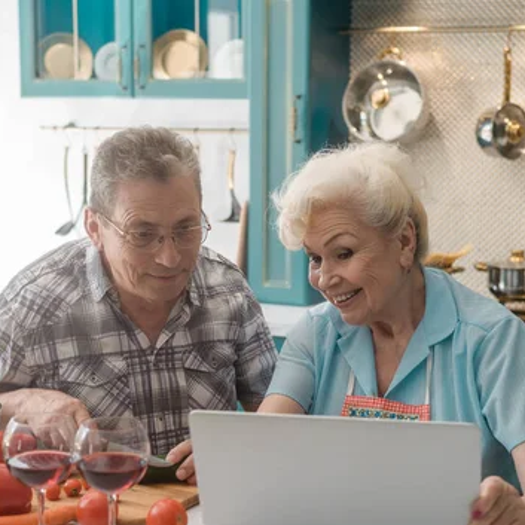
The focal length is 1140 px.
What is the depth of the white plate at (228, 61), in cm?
371.9
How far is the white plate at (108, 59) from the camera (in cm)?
398.4
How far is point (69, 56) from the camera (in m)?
4.035
